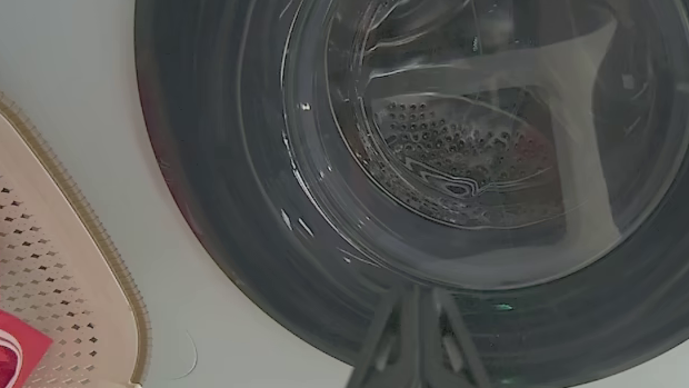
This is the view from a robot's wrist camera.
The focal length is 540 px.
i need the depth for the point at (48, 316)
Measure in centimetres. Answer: Around 46.7 cm.
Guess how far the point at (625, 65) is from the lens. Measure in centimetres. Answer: Around 36.5 cm.
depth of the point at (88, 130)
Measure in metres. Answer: Around 0.446 m.
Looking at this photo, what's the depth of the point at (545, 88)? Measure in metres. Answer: Around 0.403 m.
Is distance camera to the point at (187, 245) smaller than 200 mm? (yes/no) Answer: No.
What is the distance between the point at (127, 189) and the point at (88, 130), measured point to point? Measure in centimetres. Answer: Around 5.2 cm.
